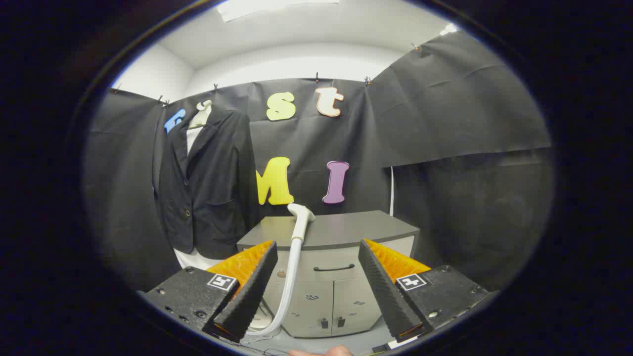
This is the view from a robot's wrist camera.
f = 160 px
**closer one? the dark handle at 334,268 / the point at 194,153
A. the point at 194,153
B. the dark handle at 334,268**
B.

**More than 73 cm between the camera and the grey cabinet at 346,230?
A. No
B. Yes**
A.

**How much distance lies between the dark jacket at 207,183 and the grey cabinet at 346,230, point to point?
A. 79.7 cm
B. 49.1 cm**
B.

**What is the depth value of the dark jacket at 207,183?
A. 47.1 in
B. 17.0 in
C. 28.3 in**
B.

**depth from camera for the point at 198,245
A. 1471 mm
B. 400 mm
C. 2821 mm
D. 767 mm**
B.

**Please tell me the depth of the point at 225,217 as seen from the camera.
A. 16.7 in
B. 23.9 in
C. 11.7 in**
A.

